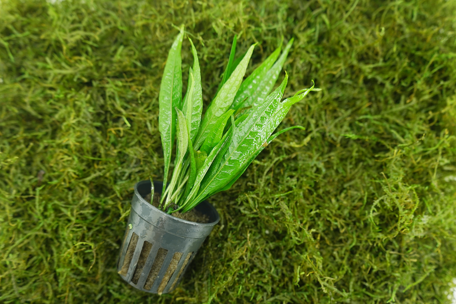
The true width of the green leaf near (x=170, y=100) is 0.013 m.
The true width of the mesh pot near (x=160, y=243) is 0.041 m.
The longest side of the mesh pot near (x=160, y=243) is approximately 0.061 m.
The estimated distance from the potted plant near (x=199, y=160) to the green leaf near (x=170, y=100) is 0.040 m.
